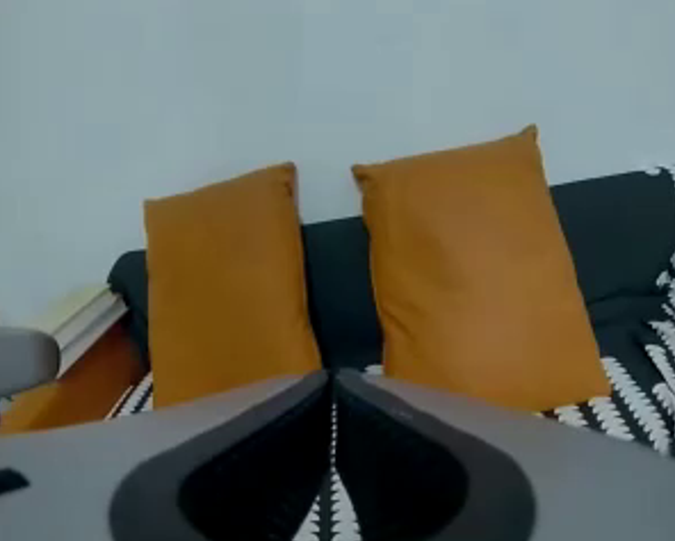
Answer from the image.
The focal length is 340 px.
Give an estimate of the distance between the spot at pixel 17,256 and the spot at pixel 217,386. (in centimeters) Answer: approx 102.9 cm
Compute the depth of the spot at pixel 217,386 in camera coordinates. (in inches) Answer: Estimated at 25.4 in.
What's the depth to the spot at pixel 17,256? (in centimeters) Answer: Approximately 100.1 cm.
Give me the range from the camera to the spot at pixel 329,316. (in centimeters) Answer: Estimated at 78.4 cm.
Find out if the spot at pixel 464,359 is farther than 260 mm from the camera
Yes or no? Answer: yes
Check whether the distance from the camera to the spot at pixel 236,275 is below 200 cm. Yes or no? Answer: yes
